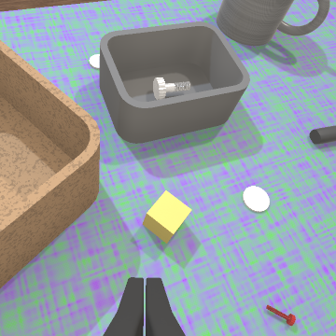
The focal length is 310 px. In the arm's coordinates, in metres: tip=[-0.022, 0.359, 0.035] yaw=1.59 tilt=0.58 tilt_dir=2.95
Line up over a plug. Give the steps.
Plug: at (331, 133)
Going straight down, the gripper lands at: (124, 320)
Offset right in the picture ≈ 0.184 m
Offset up in the picture ≈ 0.155 m
Picture right, in the arm's axes = (cos(yaw), sin(yaw)) = (cos(1.59), sin(1.59)) = (-0.019, 1.000)
Picture up, in the arm's axes = (-sin(yaw), cos(yaw)) = (-1.000, -0.019)
Move = offset right × picture right + offset up × picture up = 0.184 × (-0.019, 1.000) + 0.155 × (-1.000, -0.019) = (-0.158, 0.181) m
New position = tip + move = (-0.022, 0.359) + (-0.158, 0.181) = (-0.180, 0.540) m
Length of the move = √((-0.158)² + 0.181²) = 0.240 m
Lined up already (within 0.02 m)? 0.240 ≥ 0.02, so no
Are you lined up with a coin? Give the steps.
Coin: at (256, 199)
Going straight down, the gripper lands at: (124, 320)
Offset right in the picture ≈ 0.104 m
Offset up in the picture ≈ 0.089 m
Picture right, in the arm's axes = (cos(yaw), sin(yaw)) = (cos(1.59), sin(1.59)) = (-0.019, 1.000)
Picture up, in the arm's axes = (-sin(yaw), cos(yaw)) = (-1.000, -0.019)
Move = offset right × picture right + offset up × picture up = 0.104 × (-0.019, 1.000) + 0.089 × (-1.000, -0.019) = (-0.091, 0.102) m
New position = tip + move = (-0.022, 0.359) + (-0.091, 0.102) = (-0.113, 0.461) m
Length of the move = √((-0.091)² + 0.102²) = 0.137 m
Lined up (within 0.02 m)? 0.137 ≥ 0.02, so no
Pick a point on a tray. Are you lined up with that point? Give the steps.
Tray: at (174, 63)
Going straight down, the gripper lands at: (124, 320)
Offset right in the picture ≈ 0.040 m
Offset up in the picture ≈ 0.231 m
Picture right, in the arm's axes = (cos(yaw), sin(yaw)) = (cos(1.59), sin(1.59)) = (-0.019, 1.000)
Picture up, in the arm's axes = (-sin(yaw), cos(yaw)) = (-1.000, -0.019)
Move = offset right × picture right + offset up × picture up = 0.040 × (-0.019, 1.000) + 0.231 × (-1.000, -0.019) = (-0.232, 0.036) m
New position = tip + move = (-0.022, 0.359) + (-0.232, 0.036) = (-0.254, 0.395) m
Length of the move = √((-0.232)² + 0.036²) = 0.235 m
Lined up (within 0.02 m)? 0.235 ≥ 0.02, so no
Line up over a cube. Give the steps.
Cube: at (166, 216)
Going straight down, the gripper lands at: (124, 320)
Offset right in the picture ≈ 0.025 m
Offset up in the picture ≈ 0.063 m
Picture right, in the arm's axes = (cos(yaw), sin(yaw)) = (cos(1.59), sin(1.59)) = (-0.019, 1.000)
Picture up, in the arm's axes = (-sin(yaw), cos(yaw)) = (-1.000, -0.019)
Move = offset right × picture right + offset up × picture up = 0.025 × (-0.019, 1.000) + 0.063 × (-1.000, -0.019) = (-0.063, 0.024) m
New position = tip + move = (-0.022, 0.359) + (-0.063, 0.024) = (-0.085, 0.383) m
Length of the move = √((-0.063)² + 0.024²) = 0.067 m
Lined up already (within 0.02 m)? 0.067 ≥ 0.02, so no
